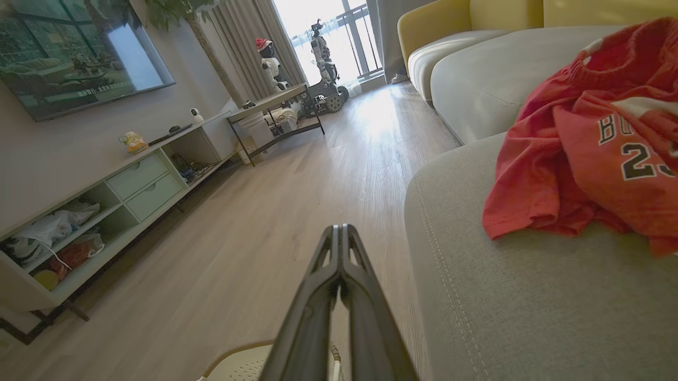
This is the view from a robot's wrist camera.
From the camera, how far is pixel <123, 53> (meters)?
1.940
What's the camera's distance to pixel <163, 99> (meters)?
2.257
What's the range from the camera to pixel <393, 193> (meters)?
1.103
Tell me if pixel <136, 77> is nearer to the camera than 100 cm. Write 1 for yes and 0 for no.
0
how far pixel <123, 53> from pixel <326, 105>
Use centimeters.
196.6
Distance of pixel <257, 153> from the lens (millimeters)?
2372
